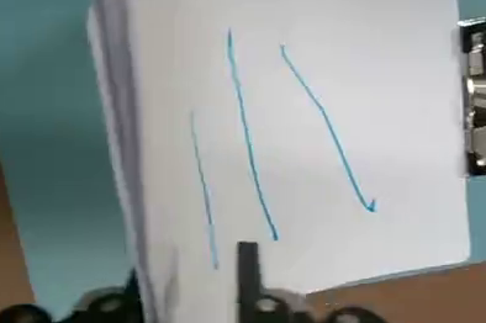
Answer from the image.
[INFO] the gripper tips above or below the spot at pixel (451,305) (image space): above
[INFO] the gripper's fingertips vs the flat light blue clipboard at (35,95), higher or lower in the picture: lower
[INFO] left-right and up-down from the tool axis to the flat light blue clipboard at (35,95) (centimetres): left: 10.5; up: 4.5
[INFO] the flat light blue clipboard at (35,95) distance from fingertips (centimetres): 16.8
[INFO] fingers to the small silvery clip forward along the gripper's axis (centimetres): 15.1
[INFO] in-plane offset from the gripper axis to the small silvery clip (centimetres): right: 16.5; up: 4.2
